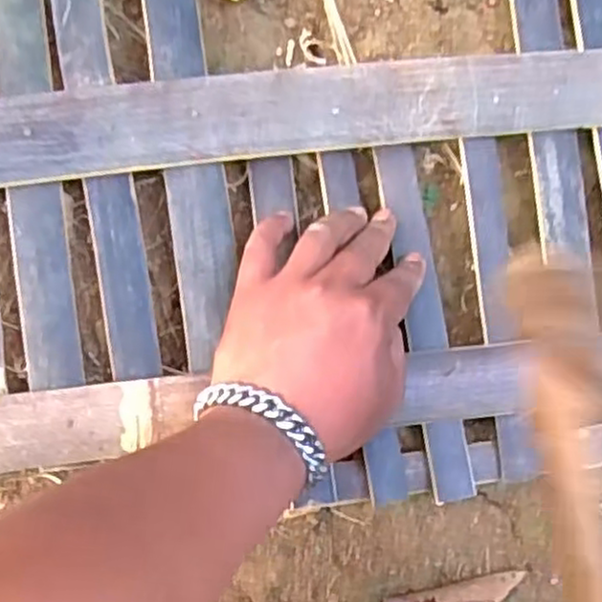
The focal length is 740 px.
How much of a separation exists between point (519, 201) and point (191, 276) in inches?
8.24

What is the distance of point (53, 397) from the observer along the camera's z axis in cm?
38.9

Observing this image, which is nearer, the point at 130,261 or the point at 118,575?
the point at 118,575

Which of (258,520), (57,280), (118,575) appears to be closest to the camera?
(118,575)

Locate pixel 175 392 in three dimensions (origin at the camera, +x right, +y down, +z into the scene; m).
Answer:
(-0.069, 0.050, 0.398)

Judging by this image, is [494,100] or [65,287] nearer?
[65,287]

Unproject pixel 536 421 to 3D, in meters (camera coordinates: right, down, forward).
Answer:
(0.141, 0.073, 0.446)

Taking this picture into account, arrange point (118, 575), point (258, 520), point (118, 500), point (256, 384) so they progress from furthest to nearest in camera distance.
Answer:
1. point (256, 384)
2. point (258, 520)
3. point (118, 500)
4. point (118, 575)

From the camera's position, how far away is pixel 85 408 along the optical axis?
15.24 inches

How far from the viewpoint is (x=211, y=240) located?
16.57 inches

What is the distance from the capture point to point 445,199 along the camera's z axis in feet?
1.56

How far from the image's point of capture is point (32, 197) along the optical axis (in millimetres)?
407

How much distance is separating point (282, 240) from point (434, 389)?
0.12m

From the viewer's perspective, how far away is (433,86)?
0.44m

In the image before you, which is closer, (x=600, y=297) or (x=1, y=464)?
(x=1, y=464)

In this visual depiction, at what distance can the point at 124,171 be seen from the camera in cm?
41.3

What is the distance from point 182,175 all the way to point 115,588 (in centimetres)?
26.6

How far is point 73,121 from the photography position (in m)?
0.40

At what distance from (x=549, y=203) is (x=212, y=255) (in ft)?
0.67

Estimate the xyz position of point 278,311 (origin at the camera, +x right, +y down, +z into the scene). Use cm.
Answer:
(-1.1, 0.6, 37.5)

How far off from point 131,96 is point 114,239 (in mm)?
77

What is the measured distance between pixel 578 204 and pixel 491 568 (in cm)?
23.1

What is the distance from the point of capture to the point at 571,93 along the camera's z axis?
0.46 meters
